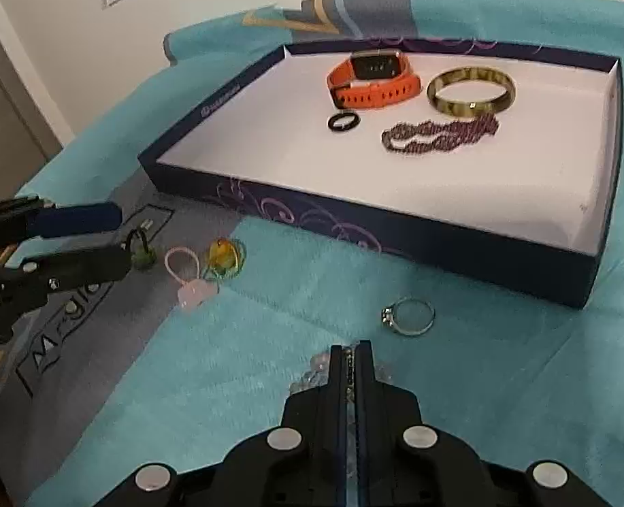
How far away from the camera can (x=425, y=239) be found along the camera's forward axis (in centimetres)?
16.5

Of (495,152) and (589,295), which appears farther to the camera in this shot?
(495,152)

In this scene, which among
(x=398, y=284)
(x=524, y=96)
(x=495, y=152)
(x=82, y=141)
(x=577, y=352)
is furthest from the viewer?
(x=82, y=141)

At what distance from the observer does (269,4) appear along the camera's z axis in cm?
47.1

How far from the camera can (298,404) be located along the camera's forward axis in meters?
0.093

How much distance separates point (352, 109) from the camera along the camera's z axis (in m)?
0.292

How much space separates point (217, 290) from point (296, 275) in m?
0.045

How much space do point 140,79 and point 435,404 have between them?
2.846 feet

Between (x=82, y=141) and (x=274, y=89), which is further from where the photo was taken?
(x=82, y=141)

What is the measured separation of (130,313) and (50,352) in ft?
0.226

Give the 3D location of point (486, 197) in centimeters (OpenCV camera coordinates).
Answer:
(8.7, -2.9, 19.4)

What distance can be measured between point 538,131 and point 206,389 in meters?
0.230

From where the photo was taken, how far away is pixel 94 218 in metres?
0.228

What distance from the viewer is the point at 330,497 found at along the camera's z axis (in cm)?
6.6

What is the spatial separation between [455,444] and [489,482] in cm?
1.2

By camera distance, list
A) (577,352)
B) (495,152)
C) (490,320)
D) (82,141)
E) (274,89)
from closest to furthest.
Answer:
(577,352) → (490,320) → (495,152) → (274,89) → (82,141)

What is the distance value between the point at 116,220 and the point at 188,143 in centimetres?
10.4

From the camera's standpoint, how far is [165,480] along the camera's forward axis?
0.214 feet

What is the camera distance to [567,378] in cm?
12.4

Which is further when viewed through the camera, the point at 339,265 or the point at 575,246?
the point at 339,265

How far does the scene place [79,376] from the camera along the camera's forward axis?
0.204 meters

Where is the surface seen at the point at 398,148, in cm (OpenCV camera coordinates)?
(5.1, -6.3, 23.9)

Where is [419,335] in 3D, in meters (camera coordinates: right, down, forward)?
(0.042, 0.033, 0.159)
